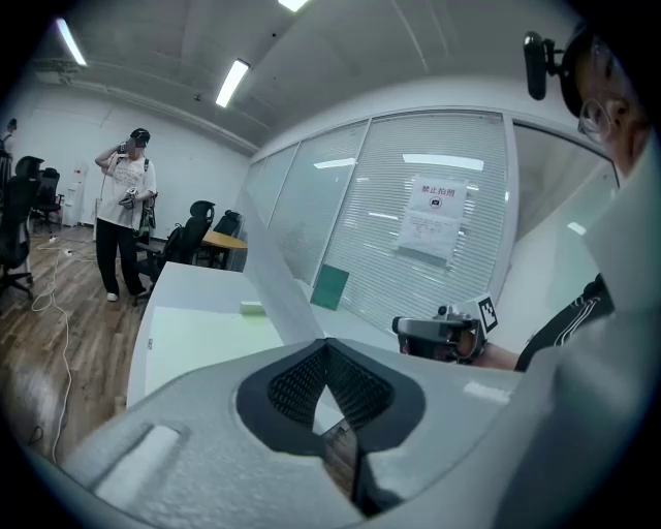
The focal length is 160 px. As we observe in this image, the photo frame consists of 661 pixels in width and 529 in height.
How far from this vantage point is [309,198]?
152.9 cm

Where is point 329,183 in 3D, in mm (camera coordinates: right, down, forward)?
(7, -741, 1364)

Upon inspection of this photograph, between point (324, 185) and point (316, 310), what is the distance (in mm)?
1157

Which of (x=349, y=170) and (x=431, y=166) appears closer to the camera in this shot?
(x=431, y=166)

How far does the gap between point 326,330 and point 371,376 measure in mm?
661

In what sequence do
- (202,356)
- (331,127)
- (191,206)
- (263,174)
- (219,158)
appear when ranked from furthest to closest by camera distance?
1. (219,158)
2. (263,174)
3. (331,127)
4. (191,206)
5. (202,356)

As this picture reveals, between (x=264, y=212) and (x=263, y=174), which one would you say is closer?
(x=264, y=212)

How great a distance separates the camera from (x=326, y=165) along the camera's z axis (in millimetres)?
1442

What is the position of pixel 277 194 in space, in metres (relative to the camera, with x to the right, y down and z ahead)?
(-0.730, -0.956, 2.035)

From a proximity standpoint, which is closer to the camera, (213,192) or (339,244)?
(339,244)

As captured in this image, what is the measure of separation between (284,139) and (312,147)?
1156 mm

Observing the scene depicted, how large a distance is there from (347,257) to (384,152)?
0.88 m

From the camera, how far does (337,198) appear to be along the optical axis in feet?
4.17

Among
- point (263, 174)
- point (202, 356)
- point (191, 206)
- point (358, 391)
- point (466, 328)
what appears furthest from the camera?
point (263, 174)

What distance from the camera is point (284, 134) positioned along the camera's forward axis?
2405 millimetres

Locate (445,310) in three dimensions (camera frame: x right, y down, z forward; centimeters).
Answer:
(19.3, 8.0, 21.8)

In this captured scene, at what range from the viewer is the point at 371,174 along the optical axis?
107.8 cm

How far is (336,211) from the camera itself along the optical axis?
1247mm

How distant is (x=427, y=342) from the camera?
6.74 inches

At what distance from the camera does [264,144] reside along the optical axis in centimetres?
307.6

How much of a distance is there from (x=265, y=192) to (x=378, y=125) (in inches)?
76.17

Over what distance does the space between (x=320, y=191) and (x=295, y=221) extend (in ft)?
1.35

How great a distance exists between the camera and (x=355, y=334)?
2.337 feet
